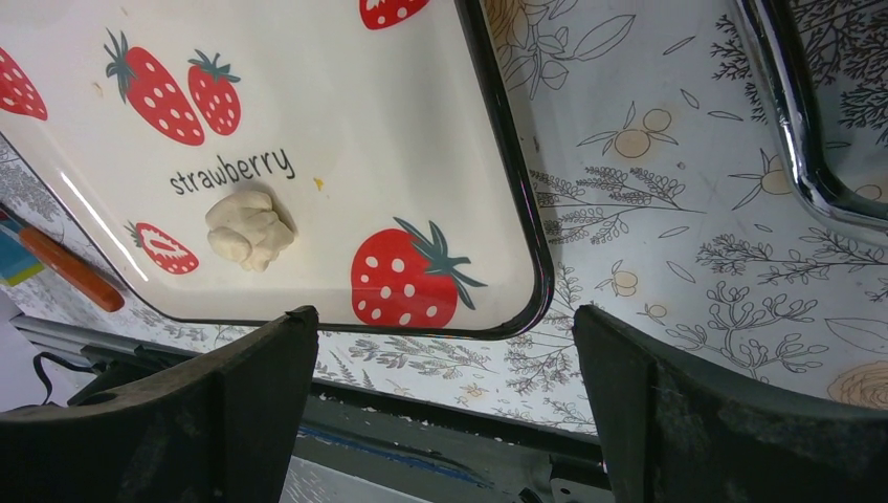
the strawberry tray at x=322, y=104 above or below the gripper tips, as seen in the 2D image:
above
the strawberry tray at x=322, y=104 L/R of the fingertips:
left
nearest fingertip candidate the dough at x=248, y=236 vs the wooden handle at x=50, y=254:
the dough
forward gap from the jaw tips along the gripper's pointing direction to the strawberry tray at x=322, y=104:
4 inches
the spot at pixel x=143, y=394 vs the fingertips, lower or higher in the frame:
lower
